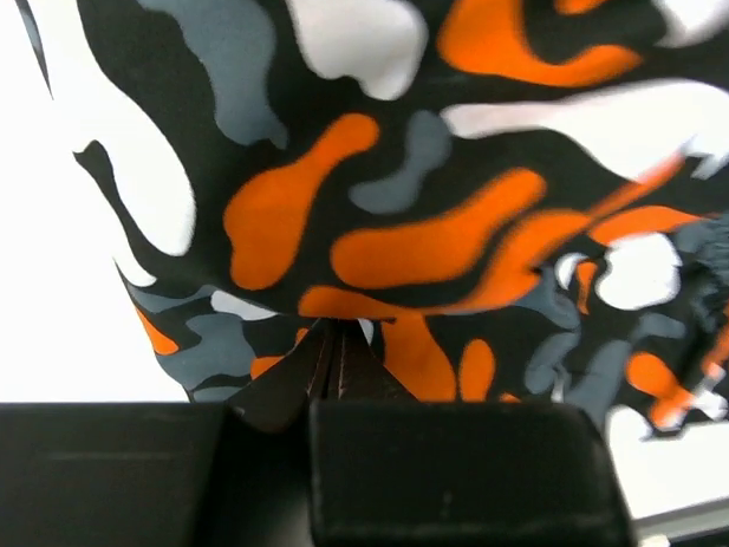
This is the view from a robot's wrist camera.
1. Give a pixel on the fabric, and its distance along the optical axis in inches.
(376, 176), 3.9 inches
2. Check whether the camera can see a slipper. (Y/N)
N
